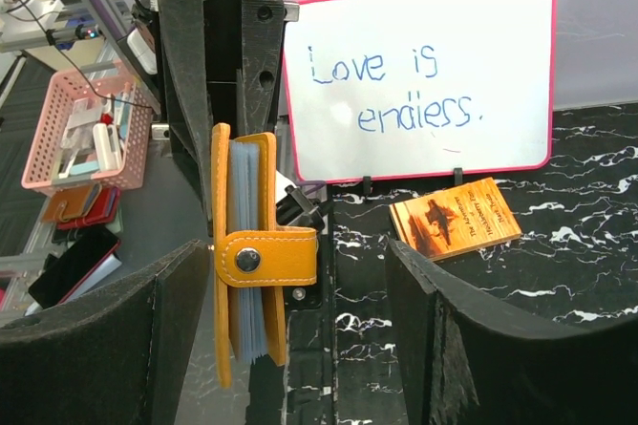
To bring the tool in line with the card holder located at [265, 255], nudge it left.
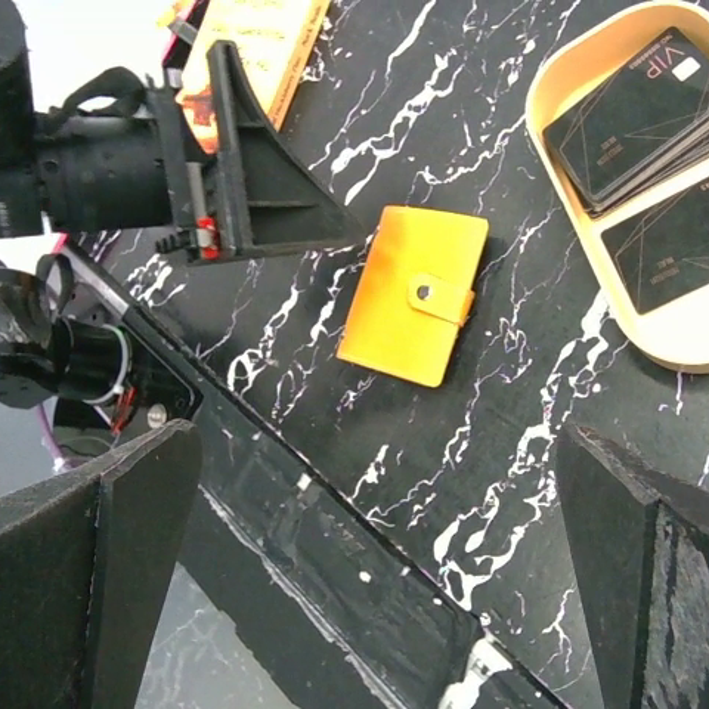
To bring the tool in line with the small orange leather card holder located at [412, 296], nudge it right.
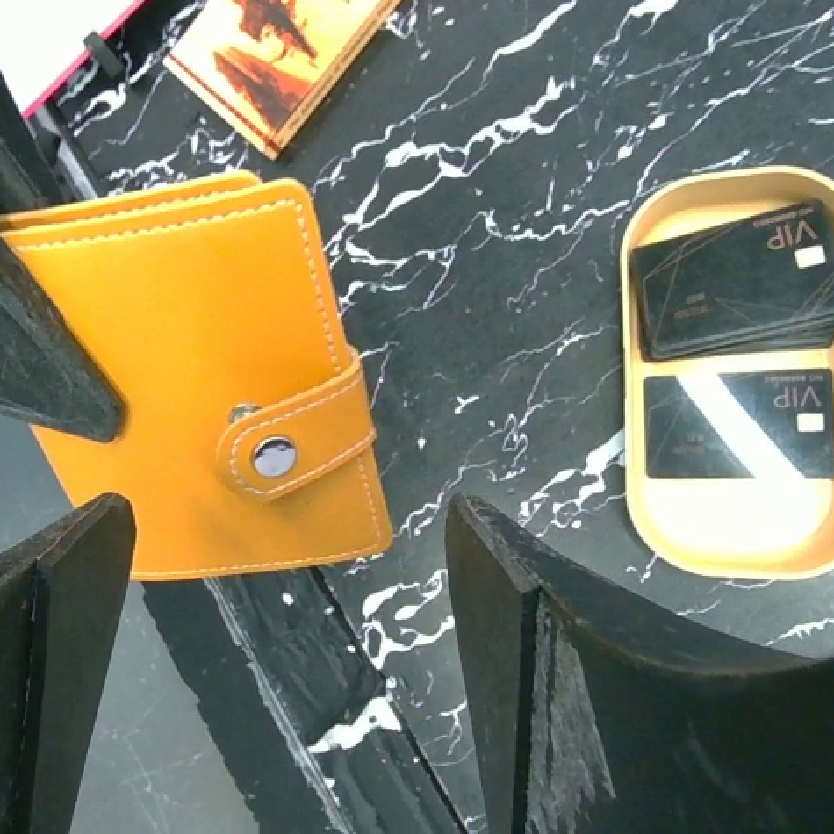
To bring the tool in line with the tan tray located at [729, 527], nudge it right.
